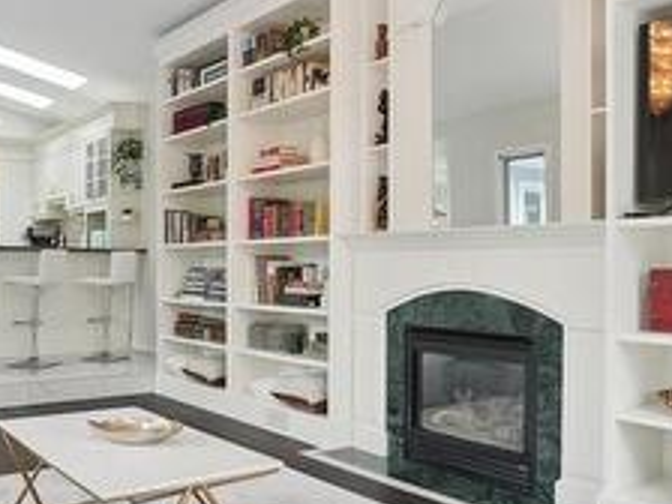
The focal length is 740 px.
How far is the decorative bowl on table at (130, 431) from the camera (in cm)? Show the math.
Edges: (88, 423), (183, 426)
Actual size ≈ 32.1 cm
Apparent size = √((183 - 88)² + (426 - 423)²) = 95 px
Depth = focal length · actual size / apparent size = 740 · 32.1 / 95 = 250.0 cm
